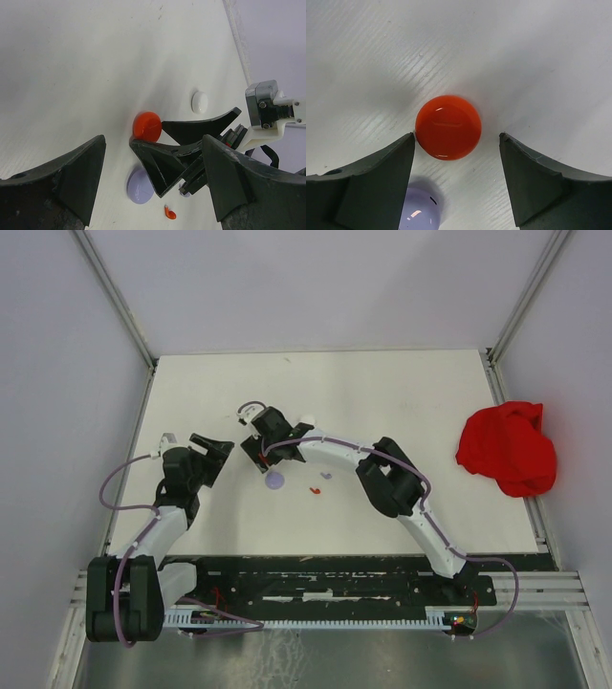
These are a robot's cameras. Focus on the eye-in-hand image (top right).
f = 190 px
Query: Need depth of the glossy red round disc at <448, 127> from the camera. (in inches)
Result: Maybe 5.3 inches.
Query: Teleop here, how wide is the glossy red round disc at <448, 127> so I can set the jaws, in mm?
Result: I'd say 48 millimeters.
